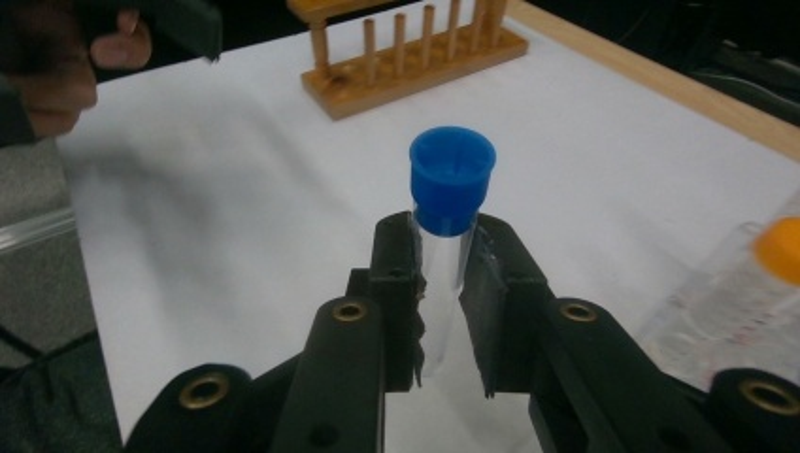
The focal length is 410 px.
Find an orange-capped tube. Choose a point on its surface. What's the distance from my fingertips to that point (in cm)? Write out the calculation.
Where the fingertips would meet: at (431, 250), depth ≈ 11.2 cm
Orange-capped tube: at (778, 250), depth ≈ 12.6 cm
Forward = object depth - fingertip depth = 12.6 - 11.2 = 1.4 cm
Right of the fingertips ≈ 10.9 cm
Down from the fingertips ≈ 0.1 cm
Distance = √(forward² + right² + down²) = √(1.4² + 10.9² + 0.1²) = 11.0 cm
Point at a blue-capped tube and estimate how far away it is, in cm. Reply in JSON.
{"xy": [451, 185], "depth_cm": 6.3}
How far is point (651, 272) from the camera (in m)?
0.264
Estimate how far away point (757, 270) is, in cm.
13.4
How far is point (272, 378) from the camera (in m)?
0.066
